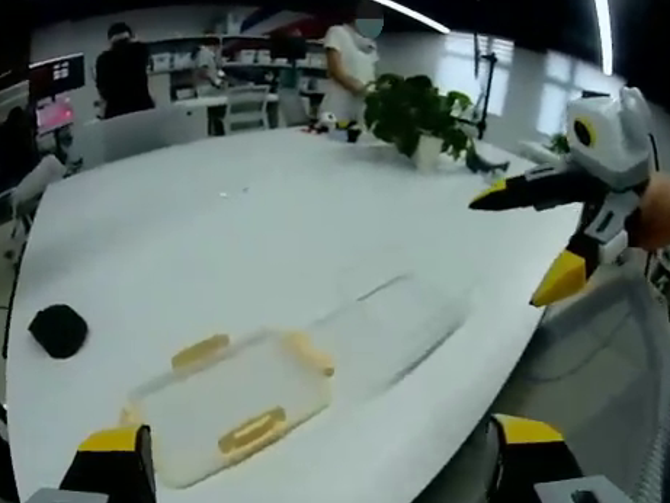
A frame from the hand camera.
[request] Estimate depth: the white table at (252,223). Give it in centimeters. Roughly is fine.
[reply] 52
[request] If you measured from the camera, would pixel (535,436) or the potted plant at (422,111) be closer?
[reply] pixel (535,436)
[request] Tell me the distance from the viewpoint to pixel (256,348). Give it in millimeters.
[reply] 298
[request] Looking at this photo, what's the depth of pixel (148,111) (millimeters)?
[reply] 924
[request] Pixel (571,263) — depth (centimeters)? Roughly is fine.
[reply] 17
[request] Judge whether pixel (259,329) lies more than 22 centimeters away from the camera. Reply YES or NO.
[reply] YES.
